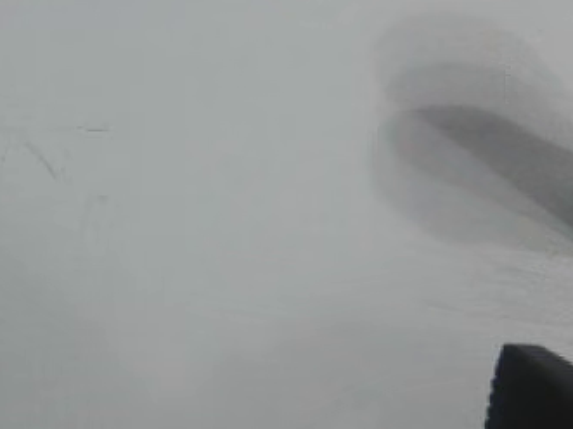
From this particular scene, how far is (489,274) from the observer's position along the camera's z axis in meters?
0.44

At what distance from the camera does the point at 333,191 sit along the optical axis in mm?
462

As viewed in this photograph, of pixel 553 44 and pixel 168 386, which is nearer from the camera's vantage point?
pixel 168 386

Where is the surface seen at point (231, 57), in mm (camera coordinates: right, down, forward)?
(-32, -90, 510)

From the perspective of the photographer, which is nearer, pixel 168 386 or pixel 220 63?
pixel 168 386

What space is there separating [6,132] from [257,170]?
0.439 feet

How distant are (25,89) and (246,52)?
0.13 meters

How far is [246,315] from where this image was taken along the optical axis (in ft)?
1.36

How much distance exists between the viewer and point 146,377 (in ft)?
1.28

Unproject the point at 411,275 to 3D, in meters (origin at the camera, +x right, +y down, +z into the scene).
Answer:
(0.059, 0.029, 0.436)

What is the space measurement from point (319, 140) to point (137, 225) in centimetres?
11.1

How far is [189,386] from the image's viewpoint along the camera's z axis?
1.279 ft

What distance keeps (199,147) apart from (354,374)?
146mm

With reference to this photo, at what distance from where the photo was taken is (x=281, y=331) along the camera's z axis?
0.41 m

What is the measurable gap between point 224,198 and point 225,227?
0.02 meters

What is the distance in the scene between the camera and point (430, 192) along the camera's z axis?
468 millimetres

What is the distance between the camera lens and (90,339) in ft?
1.30

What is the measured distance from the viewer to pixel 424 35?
0.54 metres

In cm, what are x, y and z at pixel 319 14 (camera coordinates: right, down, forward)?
(1.9, -12.0, 53.8)

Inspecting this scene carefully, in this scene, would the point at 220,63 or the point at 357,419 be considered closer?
the point at 357,419

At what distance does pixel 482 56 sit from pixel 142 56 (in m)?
0.20
